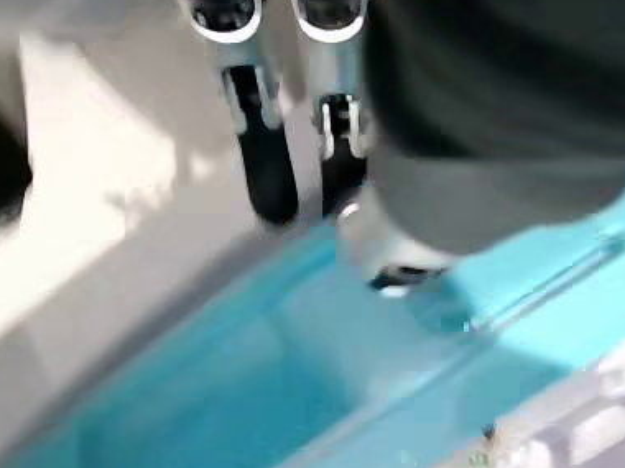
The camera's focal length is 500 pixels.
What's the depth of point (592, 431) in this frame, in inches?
around 12.0 inches
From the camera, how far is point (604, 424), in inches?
around 11.9 inches
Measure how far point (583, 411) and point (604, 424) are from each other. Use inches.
around 1.0 inches
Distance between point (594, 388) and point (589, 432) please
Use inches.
around 1.7 inches
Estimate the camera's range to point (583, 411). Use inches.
around 11.6 inches
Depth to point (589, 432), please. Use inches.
around 12.0 inches
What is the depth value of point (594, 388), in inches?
around 11.3 inches
